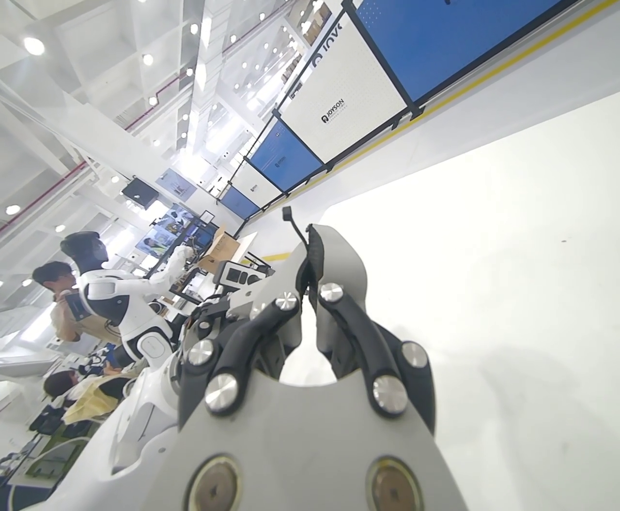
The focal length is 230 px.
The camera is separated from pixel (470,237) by 0.31 m.
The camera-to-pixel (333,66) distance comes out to 2.12 m.
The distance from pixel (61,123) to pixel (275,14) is 4.74 m.
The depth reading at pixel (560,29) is 1.32 m.
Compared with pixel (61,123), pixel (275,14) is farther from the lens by 1.50 m.
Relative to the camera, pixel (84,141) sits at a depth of 3.58 m.
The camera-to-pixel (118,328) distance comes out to 1.49 m.
